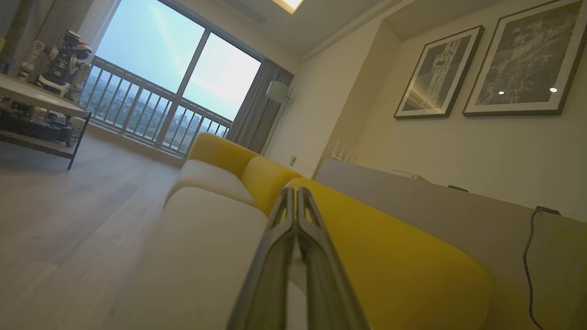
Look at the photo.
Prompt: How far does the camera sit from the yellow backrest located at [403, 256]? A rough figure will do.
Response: About 63 centimeters from the camera.

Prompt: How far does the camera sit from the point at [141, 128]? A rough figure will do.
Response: About 321 centimeters from the camera.

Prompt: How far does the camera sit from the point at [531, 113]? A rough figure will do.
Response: About 98 centimeters from the camera.

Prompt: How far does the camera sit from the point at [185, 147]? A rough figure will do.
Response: About 348 centimeters from the camera.

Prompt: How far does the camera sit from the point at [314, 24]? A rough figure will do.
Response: About 278 centimeters from the camera.

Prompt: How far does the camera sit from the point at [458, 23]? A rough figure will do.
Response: About 157 centimeters from the camera.

